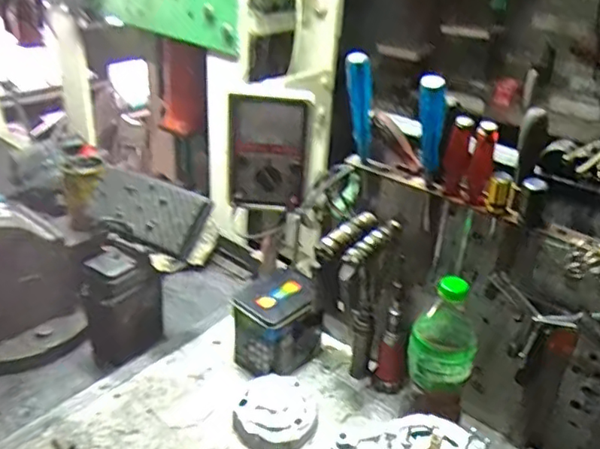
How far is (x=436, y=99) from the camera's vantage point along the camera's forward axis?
63.0 centimetres

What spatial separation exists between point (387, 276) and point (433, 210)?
149 mm

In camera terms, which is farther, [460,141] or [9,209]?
[9,209]

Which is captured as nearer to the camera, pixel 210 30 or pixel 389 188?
pixel 389 188

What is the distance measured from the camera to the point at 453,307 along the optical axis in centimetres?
66.2

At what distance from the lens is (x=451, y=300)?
0.656 meters

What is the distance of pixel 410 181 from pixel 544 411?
35.2 centimetres

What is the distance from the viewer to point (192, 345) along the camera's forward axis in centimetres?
96.0

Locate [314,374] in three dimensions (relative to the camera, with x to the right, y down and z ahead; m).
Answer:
(0.023, 0.233, 0.900)

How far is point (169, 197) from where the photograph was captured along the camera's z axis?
90.4 centimetres

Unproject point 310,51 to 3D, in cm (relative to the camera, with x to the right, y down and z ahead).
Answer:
(2.5, -40.4, 134.9)

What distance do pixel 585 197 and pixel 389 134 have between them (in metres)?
0.231

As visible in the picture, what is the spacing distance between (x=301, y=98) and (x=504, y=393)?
1.609 ft

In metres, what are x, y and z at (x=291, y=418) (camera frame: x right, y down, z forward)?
(-0.012, 0.267, 0.794)

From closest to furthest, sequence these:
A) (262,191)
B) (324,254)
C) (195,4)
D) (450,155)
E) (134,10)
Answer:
(450,155), (324,254), (262,191), (195,4), (134,10)

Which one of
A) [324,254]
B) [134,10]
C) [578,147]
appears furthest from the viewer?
[134,10]

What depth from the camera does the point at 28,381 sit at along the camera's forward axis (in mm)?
894

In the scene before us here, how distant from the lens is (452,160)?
0.666m

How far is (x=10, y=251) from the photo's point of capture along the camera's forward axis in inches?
33.97

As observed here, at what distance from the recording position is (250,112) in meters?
0.811

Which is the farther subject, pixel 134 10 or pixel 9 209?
pixel 134 10

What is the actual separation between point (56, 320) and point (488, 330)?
2.186ft

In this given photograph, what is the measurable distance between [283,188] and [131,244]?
26.3 centimetres
